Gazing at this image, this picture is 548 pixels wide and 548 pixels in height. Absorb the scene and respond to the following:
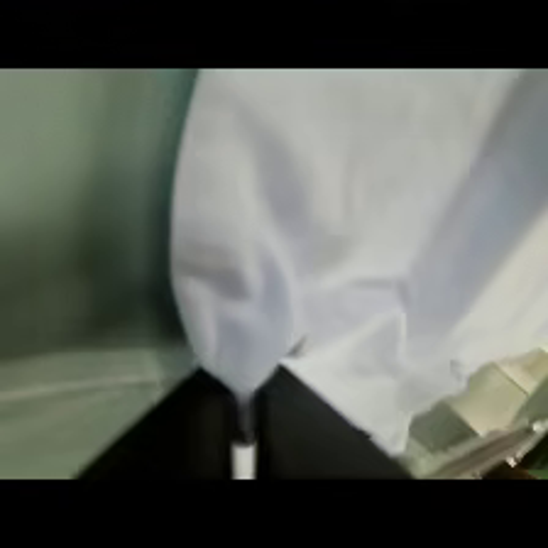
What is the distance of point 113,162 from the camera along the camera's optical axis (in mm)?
114

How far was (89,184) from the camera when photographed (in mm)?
114

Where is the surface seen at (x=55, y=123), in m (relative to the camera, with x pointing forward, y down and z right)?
(0.103, -0.028, -0.035)

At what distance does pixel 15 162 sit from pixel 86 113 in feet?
0.050

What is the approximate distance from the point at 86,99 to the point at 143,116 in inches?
0.47

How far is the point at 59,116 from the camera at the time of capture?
102 millimetres

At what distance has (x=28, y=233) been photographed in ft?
0.371

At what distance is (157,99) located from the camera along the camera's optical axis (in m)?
0.112

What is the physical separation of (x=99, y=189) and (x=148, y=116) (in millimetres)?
17

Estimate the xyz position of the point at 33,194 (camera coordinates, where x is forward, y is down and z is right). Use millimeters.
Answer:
(109, -17, -41)

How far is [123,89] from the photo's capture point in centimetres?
10.6

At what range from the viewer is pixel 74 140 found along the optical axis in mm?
107

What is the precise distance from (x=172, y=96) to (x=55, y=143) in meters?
0.024

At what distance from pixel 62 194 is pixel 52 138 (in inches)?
0.47

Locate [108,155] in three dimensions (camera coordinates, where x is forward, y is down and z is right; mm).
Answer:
(113, -25, -28)

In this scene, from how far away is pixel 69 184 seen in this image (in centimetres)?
11.2

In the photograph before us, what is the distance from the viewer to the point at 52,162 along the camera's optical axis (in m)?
0.107
